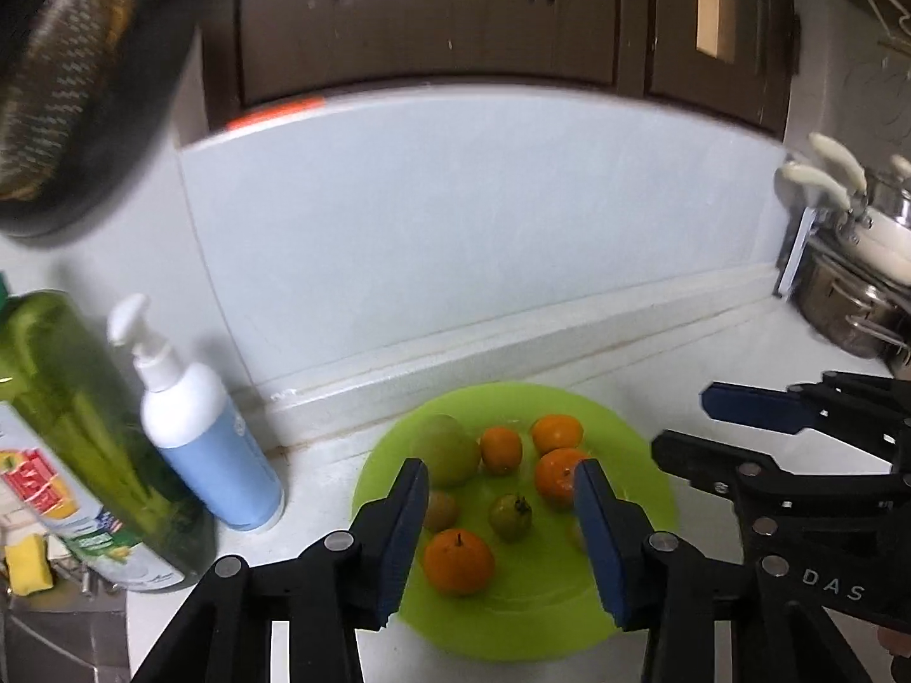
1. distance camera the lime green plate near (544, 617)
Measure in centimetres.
Estimated at 19.2 centimetres.
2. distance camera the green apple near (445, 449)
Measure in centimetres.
Estimated at 24.8 centimetres.
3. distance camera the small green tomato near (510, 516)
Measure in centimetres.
Estimated at 23.1 centimetres.
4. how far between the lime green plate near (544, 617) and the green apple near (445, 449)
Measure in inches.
Somewhere around 4.9 inches.
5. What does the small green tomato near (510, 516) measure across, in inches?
My estimate is 1.1 inches.
